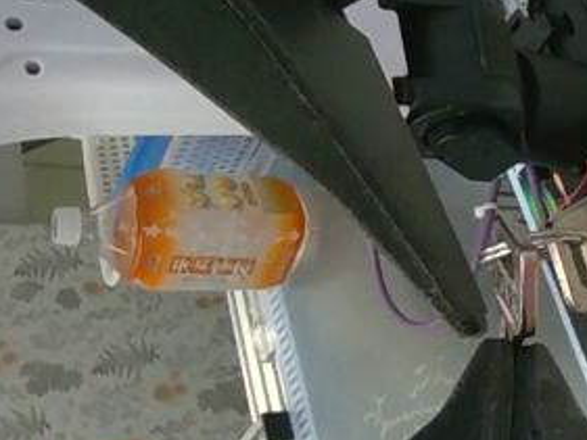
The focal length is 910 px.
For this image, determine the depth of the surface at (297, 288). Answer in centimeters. It's about 85.2cm away.
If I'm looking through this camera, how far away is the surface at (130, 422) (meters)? The camera is 2.228m from the surface at (130, 422).
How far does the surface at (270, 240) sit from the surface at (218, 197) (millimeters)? That's roughly 58mm.
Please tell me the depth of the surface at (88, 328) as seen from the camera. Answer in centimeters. 233.0cm.
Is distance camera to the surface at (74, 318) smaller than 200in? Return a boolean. True
